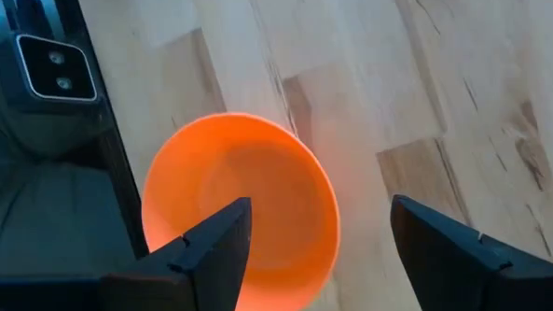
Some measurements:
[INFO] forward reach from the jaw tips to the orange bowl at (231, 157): 10.0 cm
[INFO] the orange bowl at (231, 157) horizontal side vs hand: Left
